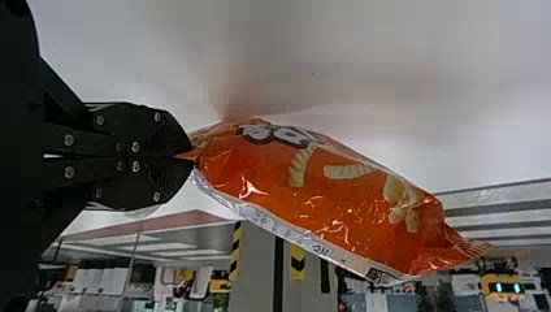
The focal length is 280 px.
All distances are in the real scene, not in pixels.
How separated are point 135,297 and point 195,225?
6.94m

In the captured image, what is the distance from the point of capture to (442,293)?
432.28 inches

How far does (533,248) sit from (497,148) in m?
6.31

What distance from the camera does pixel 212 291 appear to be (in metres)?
8.71

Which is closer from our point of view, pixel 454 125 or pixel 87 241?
pixel 454 125

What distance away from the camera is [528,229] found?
377.0 centimetres

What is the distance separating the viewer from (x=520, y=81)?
0.26 m

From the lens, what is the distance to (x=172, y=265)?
9266mm

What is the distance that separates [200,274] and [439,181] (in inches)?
363.17

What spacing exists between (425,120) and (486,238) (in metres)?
5.26

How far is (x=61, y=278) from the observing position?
9.26m

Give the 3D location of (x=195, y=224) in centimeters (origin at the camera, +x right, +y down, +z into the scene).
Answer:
(-124.7, 102.8, 416.4)

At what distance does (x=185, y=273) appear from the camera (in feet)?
29.96

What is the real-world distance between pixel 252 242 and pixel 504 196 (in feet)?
7.98

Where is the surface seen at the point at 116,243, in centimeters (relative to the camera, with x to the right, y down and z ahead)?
(-357.3, 194.5, 611.6)

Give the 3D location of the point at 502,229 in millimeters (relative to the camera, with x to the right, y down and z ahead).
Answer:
(3040, 1023, 3824)

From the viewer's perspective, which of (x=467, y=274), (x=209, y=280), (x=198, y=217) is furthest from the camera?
(x=209, y=280)

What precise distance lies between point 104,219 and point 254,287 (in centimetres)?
167.0

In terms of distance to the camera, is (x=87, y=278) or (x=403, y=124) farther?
(x=87, y=278)

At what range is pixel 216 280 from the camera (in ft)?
28.71

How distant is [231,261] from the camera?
100.61 inches

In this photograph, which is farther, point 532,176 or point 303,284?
point 303,284

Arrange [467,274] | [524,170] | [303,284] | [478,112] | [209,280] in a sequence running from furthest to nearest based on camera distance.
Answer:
1. [209,280]
2. [467,274]
3. [303,284]
4. [524,170]
5. [478,112]
